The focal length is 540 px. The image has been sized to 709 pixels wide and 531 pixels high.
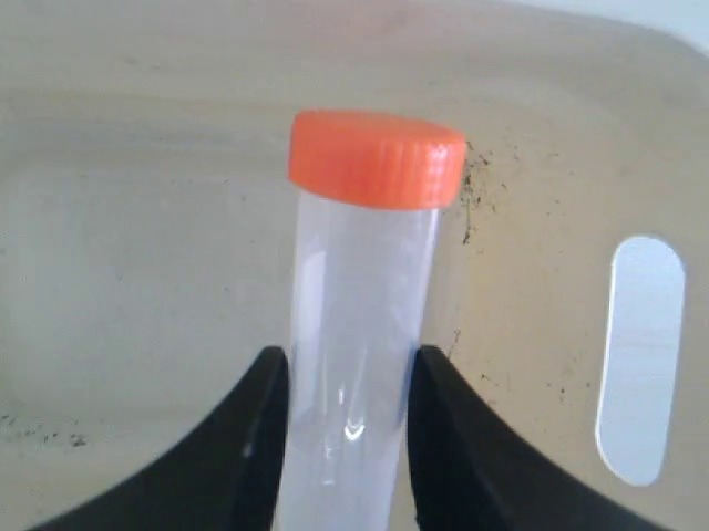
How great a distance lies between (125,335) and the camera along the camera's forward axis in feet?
0.75

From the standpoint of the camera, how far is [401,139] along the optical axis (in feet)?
0.31

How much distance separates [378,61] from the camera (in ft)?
0.46

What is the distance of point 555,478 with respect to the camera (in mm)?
72

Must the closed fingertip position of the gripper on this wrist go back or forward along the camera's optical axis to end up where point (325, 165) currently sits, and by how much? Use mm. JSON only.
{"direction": "back", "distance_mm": 23}

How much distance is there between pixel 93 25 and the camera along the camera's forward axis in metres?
0.11

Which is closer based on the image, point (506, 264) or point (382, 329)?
point (382, 329)

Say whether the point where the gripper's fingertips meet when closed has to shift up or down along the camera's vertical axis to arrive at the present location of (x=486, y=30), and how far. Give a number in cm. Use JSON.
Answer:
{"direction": "up", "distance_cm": 7.6}

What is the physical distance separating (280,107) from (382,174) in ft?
0.44

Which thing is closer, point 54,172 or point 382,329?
point 382,329

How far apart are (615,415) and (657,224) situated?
2.54 inches

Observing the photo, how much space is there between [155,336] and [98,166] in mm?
73

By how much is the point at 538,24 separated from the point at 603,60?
2.4 centimetres

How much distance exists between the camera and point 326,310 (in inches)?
4.30

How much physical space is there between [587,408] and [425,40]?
0.452 ft

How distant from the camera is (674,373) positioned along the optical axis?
15.6cm

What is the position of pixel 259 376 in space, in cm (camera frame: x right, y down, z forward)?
(-1.7, 2.4, 10.0)

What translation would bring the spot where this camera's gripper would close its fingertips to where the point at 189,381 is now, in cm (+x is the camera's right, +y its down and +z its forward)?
(-7.0, 2.8, 11.8)

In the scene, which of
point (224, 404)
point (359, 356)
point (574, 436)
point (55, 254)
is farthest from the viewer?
point (55, 254)

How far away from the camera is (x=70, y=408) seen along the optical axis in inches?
8.99

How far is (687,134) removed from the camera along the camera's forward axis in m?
0.13

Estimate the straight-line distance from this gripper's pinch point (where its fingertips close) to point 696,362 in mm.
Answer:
98

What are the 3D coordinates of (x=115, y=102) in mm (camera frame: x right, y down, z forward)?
(-88, -52, 205)

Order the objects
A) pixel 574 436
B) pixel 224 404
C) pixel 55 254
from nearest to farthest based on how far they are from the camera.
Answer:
pixel 224 404
pixel 574 436
pixel 55 254

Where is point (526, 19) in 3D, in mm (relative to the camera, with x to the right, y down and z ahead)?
(34, -43, 107)

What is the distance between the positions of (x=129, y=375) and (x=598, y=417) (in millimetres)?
182

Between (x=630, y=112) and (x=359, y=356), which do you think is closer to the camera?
(x=359, y=356)
